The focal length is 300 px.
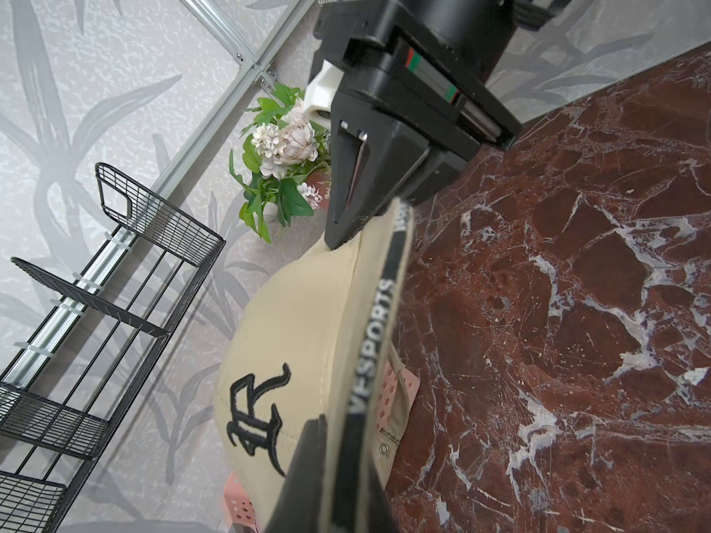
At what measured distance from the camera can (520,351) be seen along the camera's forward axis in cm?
35.7

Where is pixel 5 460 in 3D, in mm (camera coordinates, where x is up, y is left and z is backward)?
(-232, 446, -346)

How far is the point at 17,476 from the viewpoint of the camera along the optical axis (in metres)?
0.337

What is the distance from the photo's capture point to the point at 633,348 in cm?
29.6

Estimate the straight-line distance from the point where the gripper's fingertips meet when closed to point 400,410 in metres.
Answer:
0.324

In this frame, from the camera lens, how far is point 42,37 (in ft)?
1.430

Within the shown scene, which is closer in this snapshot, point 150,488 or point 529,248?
point 529,248

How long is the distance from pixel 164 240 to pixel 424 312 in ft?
1.467

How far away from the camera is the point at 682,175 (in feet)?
1.128

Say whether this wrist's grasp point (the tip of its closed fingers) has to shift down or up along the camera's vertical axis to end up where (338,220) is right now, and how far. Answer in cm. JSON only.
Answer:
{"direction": "up", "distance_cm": 7.5}

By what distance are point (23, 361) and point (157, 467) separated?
0.826 ft

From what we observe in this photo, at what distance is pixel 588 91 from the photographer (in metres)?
0.541

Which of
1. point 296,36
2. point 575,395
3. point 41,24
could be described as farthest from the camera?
point 296,36

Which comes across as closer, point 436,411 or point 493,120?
point 493,120

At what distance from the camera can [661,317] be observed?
11.58 inches

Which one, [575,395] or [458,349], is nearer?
[575,395]

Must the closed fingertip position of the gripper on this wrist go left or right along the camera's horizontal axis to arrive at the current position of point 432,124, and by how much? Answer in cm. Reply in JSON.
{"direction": "right", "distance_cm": 4.0}

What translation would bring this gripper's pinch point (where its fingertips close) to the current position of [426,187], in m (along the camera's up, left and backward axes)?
(0.088, -0.043, -0.061)

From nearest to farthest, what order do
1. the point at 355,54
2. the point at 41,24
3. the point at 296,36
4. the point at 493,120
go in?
the point at 355,54 → the point at 493,120 → the point at 41,24 → the point at 296,36

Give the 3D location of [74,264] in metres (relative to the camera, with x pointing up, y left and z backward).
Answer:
(0.003, 0.439, -0.432)

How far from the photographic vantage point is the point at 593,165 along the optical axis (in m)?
0.417

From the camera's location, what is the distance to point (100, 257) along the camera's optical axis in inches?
16.74

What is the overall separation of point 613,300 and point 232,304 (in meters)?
0.581

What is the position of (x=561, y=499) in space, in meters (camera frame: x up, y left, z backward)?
(-0.188, -0.176, -0.272)

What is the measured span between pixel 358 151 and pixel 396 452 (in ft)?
1.184

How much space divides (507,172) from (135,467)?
75.2cm

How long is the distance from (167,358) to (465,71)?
58.1 cm
